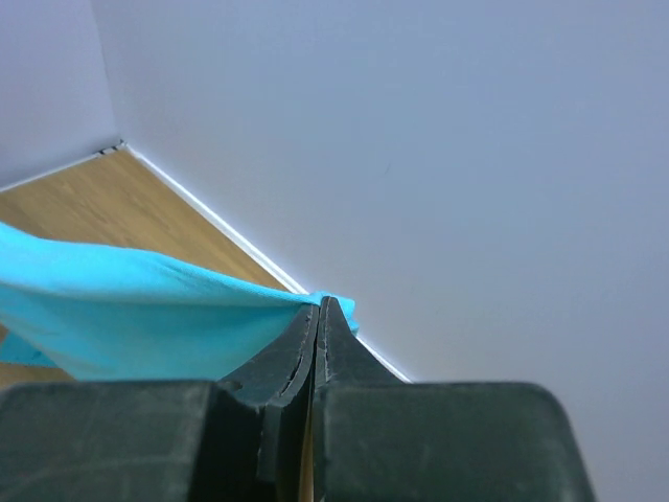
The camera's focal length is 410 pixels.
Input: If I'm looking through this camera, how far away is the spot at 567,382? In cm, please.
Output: I'd say 52.0cm.
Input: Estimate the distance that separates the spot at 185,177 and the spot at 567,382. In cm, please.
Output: About 74.7cm.
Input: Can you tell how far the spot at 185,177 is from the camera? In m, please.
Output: I'd say 0.833m.
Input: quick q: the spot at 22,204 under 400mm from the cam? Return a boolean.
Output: false
